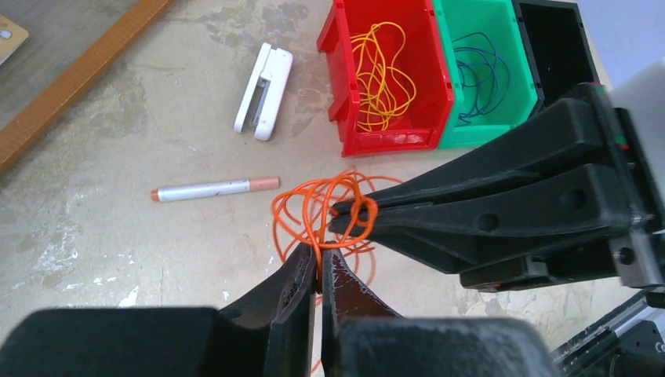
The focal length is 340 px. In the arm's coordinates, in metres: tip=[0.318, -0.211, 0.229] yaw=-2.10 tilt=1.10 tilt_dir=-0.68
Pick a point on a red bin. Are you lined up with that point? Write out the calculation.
Red bin: pixel (390, 142)
Going straight down, the gripper lands at: (266, 265)
Error right in the picture ~ 0.123 m
Error up in the picture ~ 0.134 m
Picture right, in the arm's axes = (cos(yaw), sin(yaw)) = (cos(-2.10), sin(-2.10)) = (-0.505, -0.863)
Picture up, in the arm's axes = (-sin(yaw), cos(yaw)) = (0.863, -0.505)
Move = error right * picture right + error up * picture up = 0.123 * (-0.505, -0.863) + 0.134 * (0.863, -0.505) = (0.054, -0.174) m
New position = tip + move = (0.318, -0.211) + (0.054, -0.174) = (0.372, -0.385) m
Length of the move = sqrt(0.054**2 + (-0.174)**2) = 0.182 m
Lined up (within 0.02 m)? 0.182 >= 0.02, so no
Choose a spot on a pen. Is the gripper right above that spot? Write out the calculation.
Pen: pixel (213, 188)
Going straight down, the gripper lands at: (266, 265)
Error right in the picture ~ -0.058 m
Error up in the picture ~ 0.073 m
Picture right, in the arm's axes = (cos(yaw), sin(yaw)) = (cos(-2.10), sin(-2.10)) = (-0.505, -0.863)
Picture up, in the arm's axes = (-sin(yaw), cos(yaw)) = (0.863, -0.505)
Move = error right * picture right + error up * picture up = -0.058 * (-0.505, -0.863) + 0.073 * (0.863, -0.505) = (0.092, 0.013) m
New position = tip + move = (0.318, -0.211) + (0.092, 0.013) = (0.410, -0.198) m
Length of the move = sqrt(0.092**2 + 0.013**2) = 0.093 m
Lined up (within 0.02 m)? 0.093 >= 0.02, so no
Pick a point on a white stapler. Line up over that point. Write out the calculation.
White stapler: pixel (264, 90)
Going straight down, the gripper lands at: (266, 265)
Error right in the picture ~ -0.016 m
Error up in the picture ~ 0.180 m
Picture right, in the arm's axes = (cos(yaw), sin(yaw)) = (cos(-2.10), sin(-2.10)) = (-0.505, -0.863)
Picture up, in the arm's axes = (-sin(yaw), cos(yaw)) = (0.863, -0.505)
Move = error right * picture right + error up * picture up = -0.016 * (-0.505, -0.863) + 0.180 * (0.863, -0.505) = (0.163, -0.077) m
New position = tip + move = (0.318, -0.211) + (0.163, -0.077) = (0.481, -0.288) m
Length of the move = sqrt(0.163**2 + (-0.077)**2) = 0.180 m
Lined up already (within 0.02 m)? 0.180 >= 0.02, so no
